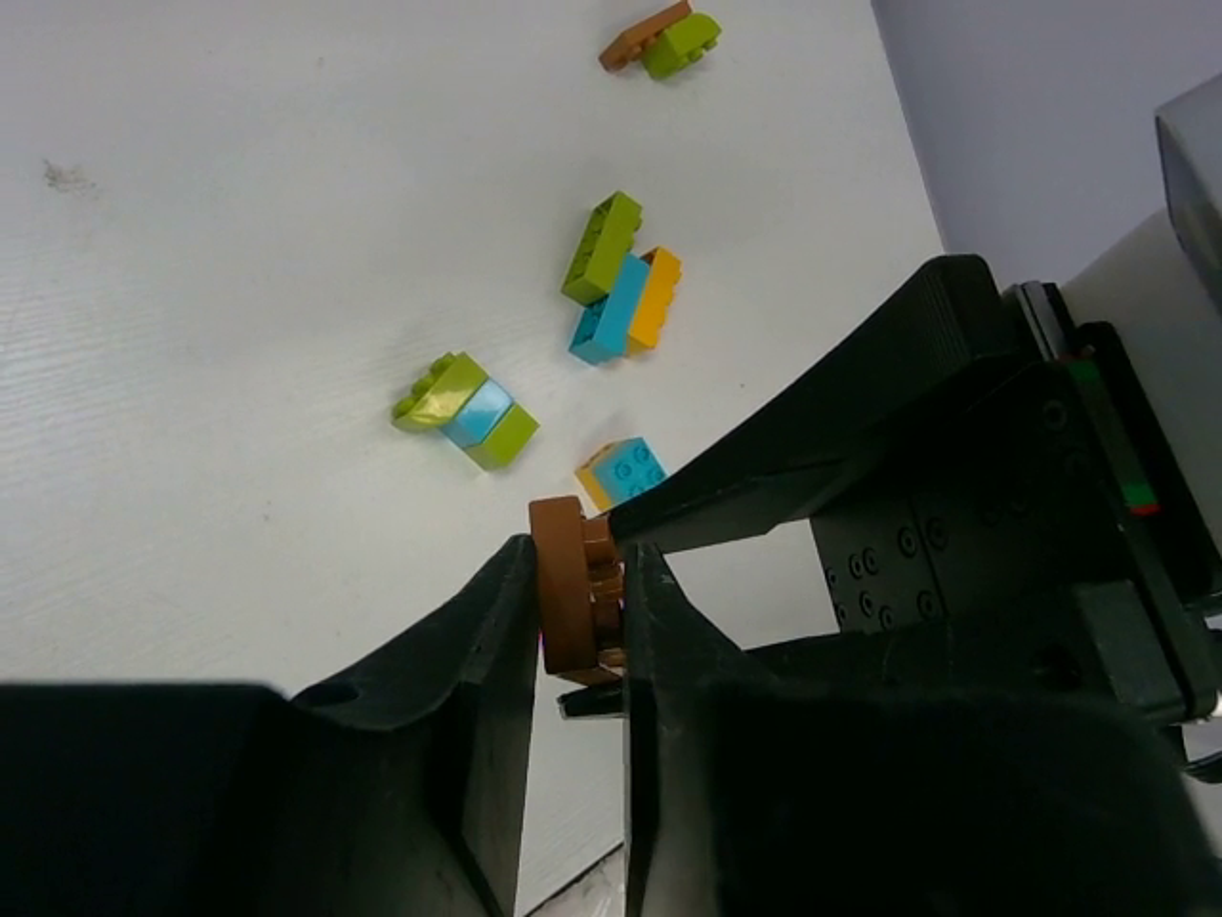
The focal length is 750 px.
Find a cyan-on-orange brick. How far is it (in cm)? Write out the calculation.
Location: (621, 469)
Edge pixels: (585, 489), (654, 452)
Size in pixels = √((654 − 585)² + (489 − 452)²) = 78 px
Actual size ≈ 4.8 cm
Depth = focal length × actual size / size in pixels = 750 × 4.8 / 78 = 46.2 cm
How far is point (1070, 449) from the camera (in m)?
0.124
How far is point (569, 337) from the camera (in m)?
0.458
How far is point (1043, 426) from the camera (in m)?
0.129
